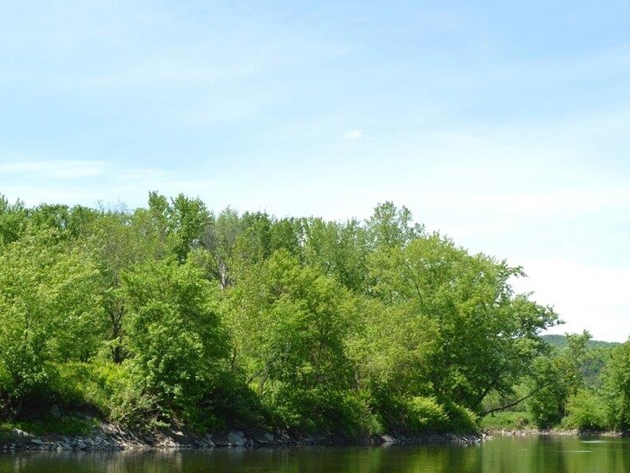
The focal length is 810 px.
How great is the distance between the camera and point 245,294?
215 feet

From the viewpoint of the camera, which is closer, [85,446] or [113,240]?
[85,446]

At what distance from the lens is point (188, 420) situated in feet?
184

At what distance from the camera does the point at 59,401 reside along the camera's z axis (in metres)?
50.7

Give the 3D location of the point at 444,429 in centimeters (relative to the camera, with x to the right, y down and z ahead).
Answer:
(1251, 1869, 7813)

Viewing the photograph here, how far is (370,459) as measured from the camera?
4988cm

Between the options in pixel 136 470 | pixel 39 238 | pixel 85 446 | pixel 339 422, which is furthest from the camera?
pixel 339 422

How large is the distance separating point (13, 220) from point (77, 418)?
109 ft

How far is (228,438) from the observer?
5798 centimetres

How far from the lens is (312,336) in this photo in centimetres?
6645

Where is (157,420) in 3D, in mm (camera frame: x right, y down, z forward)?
(-10686, 12532, 54208)

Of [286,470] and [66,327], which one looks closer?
[286,470]

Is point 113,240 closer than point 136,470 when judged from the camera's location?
No

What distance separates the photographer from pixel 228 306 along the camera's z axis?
61518 mm

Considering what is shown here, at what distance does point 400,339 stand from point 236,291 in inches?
698

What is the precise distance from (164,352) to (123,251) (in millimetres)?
21807

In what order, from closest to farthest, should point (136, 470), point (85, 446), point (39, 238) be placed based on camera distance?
point (136, 470)
point (85, 446)
point (39, 238)

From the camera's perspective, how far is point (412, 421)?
7494cm

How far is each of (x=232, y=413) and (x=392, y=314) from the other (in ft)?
74.1

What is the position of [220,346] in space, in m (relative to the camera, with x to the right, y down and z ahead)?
(-6.76, 7.90, 57.72)

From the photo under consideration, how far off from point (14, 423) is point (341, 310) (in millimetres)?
29572

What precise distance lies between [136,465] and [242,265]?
37.1m

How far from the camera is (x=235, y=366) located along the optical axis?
62510 millimetres
